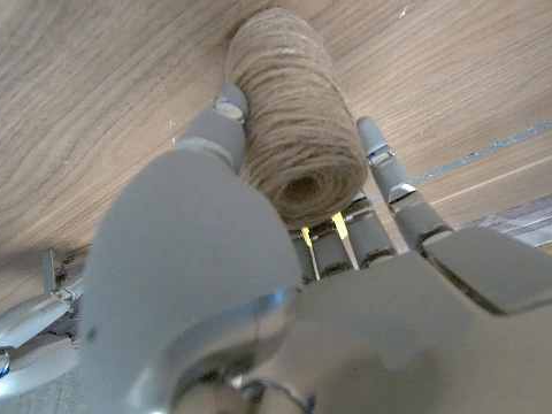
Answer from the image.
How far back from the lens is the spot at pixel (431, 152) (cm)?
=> 29.8
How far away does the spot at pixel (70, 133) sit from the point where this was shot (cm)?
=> 20.9
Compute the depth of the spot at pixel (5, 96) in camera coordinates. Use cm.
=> 17.9
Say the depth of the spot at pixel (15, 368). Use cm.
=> 26.2
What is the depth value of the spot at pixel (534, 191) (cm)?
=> 44.0
